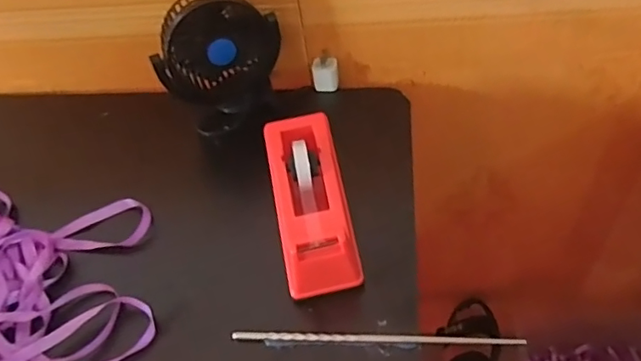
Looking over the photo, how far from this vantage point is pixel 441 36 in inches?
23.36

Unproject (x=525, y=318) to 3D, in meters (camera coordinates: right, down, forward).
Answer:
(0.428, 0.284, 1.116)

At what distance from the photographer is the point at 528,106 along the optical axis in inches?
26.08

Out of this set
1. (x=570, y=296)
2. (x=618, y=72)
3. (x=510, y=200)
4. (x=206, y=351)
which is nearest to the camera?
(x=206, y=351)

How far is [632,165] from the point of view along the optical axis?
0.724 metres

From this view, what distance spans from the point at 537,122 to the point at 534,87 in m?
0.063

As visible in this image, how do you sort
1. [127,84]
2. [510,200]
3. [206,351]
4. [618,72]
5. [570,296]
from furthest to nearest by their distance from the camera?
[570,296] > [510,200] > [127,84] > [618,72] > [206,351]

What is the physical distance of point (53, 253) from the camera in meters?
0.498

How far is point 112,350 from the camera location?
17.64 inches

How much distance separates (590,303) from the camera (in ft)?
3.629

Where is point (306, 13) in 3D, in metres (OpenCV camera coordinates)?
(-0.013, -0.181, 0.574)

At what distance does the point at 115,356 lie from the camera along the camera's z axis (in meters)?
0.444

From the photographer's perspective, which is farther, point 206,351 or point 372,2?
point 372,2

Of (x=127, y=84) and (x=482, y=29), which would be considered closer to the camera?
(x=482, y=29)

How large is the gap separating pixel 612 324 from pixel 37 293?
1062 millimetres

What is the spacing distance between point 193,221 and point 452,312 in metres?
0.659

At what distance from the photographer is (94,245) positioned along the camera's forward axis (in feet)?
1.717

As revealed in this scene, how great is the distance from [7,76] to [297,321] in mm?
490

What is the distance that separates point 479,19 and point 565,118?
0.195 metres

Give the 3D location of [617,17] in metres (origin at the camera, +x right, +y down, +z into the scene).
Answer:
(0.317, -0.174, 0.544)

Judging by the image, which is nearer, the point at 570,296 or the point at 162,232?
the point at 162,232

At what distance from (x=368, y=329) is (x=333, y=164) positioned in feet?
0.448

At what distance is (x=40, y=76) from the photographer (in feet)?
2.199
